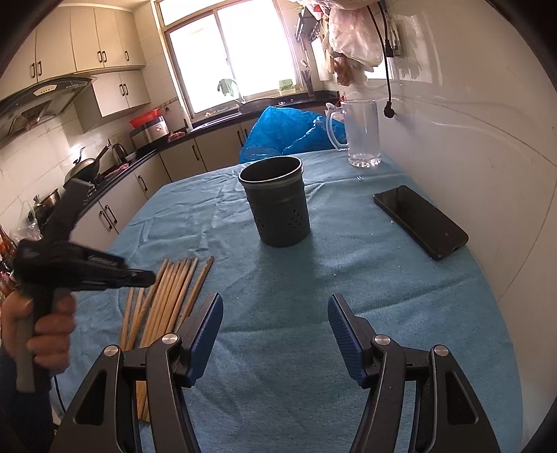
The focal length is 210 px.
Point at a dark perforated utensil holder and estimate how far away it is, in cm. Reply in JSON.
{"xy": [278, 208], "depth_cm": 25.2}
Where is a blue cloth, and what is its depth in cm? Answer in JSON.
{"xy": [313, 313], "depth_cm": 20.4}
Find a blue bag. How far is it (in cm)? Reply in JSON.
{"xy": [278, 128], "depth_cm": 75.7}
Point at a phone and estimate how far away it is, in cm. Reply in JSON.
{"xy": [421, 221], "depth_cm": 25.0}
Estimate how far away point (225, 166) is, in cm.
154.3
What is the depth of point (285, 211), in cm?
25.6
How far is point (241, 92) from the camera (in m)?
1.547
